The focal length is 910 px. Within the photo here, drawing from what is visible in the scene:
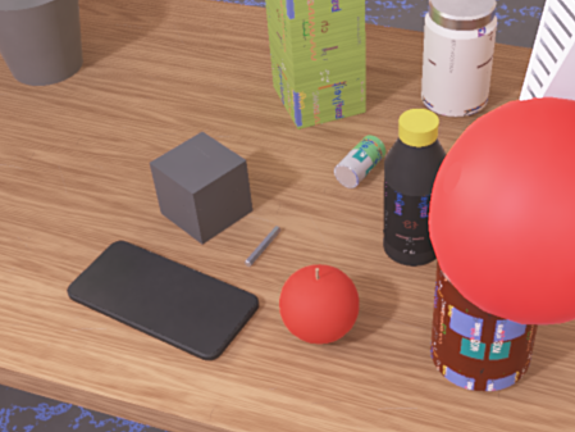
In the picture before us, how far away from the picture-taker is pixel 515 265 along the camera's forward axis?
0.23 meters

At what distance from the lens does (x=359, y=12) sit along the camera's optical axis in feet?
2.77

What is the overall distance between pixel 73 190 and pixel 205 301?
206 millimetres

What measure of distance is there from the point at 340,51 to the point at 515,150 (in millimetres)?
644

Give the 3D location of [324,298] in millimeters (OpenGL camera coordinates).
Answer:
(28, -61, -671)

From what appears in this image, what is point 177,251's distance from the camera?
2.605ft

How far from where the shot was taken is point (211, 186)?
0.77 m

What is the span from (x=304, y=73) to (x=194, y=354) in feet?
1.00

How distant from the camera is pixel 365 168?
832mm

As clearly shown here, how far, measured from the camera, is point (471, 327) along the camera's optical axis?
2.009ft

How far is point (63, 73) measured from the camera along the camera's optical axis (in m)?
0.99

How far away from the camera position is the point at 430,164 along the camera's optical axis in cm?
69.7

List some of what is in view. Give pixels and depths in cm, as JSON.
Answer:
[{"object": "box", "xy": [315, 4], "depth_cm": 82.4}, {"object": "block", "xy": [202, 186], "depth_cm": 76.4}, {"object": "battery", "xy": [360, 162], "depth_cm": 83.0}, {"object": "phone", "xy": [164, 299], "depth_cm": 74.3}]

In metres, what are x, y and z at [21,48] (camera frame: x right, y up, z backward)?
(-0.270, 0.170, -0.951)
